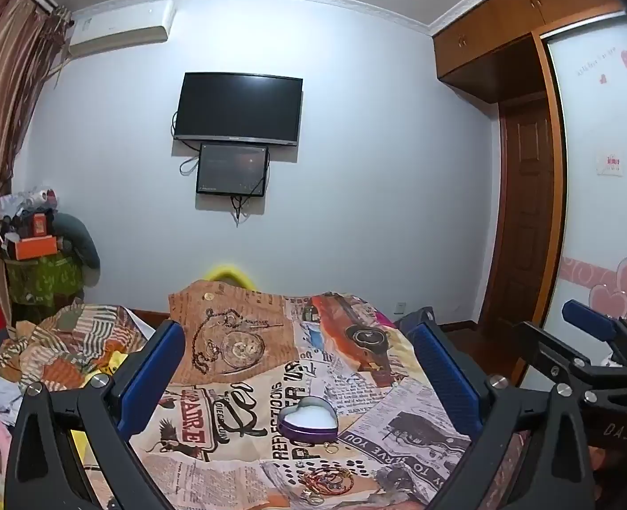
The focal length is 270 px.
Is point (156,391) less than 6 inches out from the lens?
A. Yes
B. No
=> A. Yes
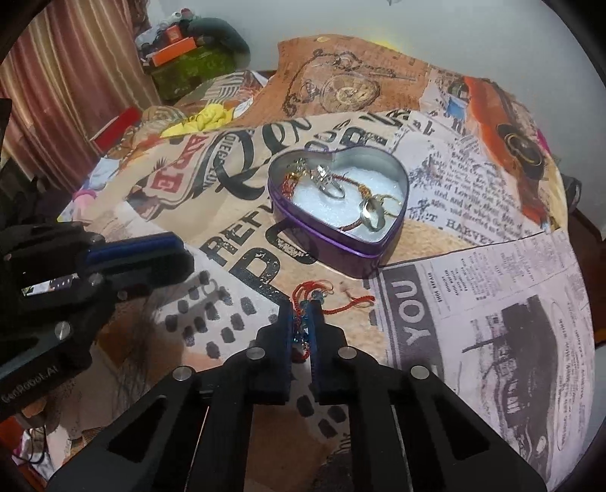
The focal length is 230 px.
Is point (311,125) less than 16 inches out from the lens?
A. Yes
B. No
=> A. Yes
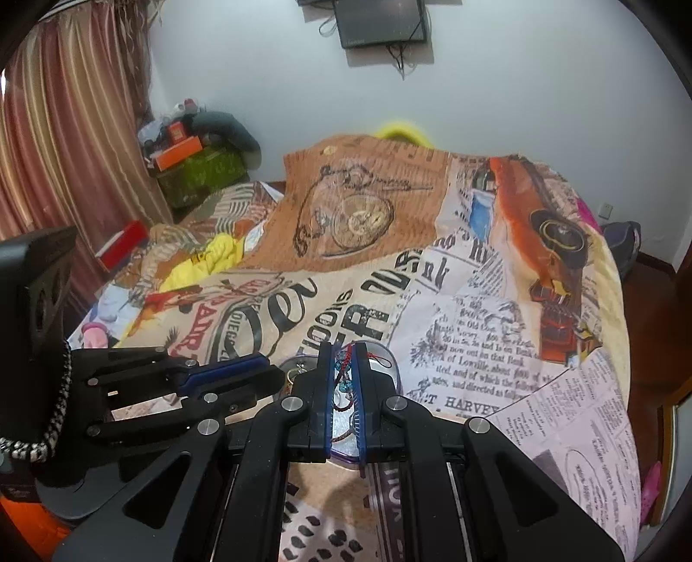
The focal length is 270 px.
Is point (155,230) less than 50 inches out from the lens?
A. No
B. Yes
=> B. Yes
